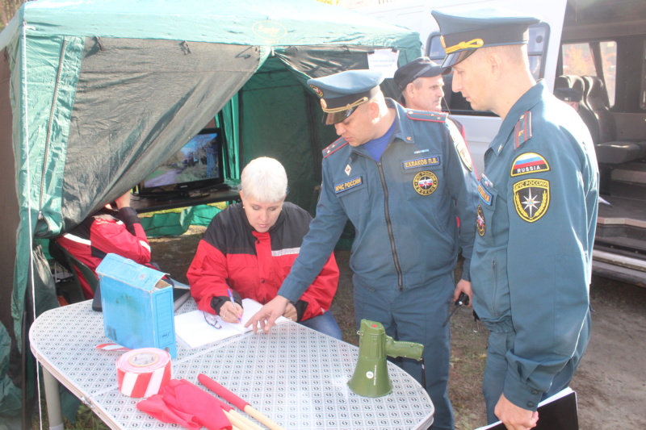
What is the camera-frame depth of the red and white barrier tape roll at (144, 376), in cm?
140.5
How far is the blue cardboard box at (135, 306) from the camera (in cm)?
162.6
